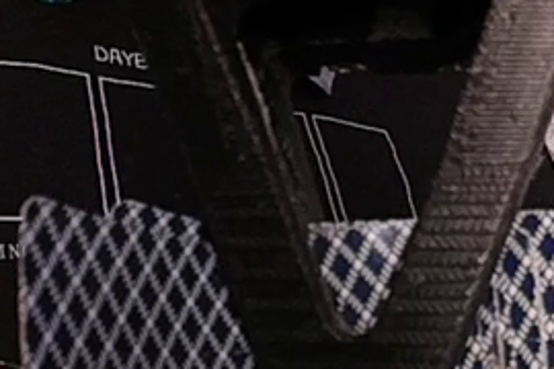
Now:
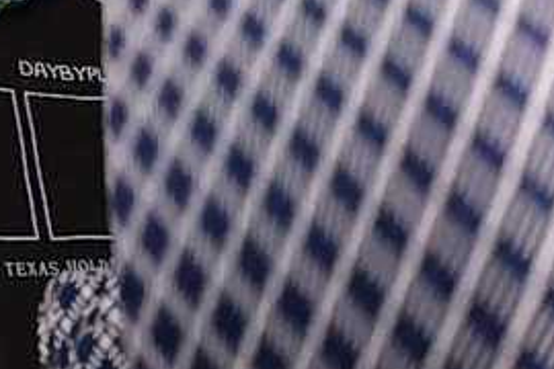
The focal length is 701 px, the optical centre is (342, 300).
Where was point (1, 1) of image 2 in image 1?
out of view
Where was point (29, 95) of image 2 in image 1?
[104, 80]
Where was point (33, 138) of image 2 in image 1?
[107, 123]
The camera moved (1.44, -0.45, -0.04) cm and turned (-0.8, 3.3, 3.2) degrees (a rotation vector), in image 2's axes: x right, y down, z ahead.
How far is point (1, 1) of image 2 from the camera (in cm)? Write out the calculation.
Same point in image 1: out of view, so can't triangulate
Estimated depth ≈ 34.9 cm
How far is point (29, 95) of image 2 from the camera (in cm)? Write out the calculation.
Same point in image 1: (104, 80)
Lens distortion: too large to triangulate
Estimated depth ≈ 34.9 cm
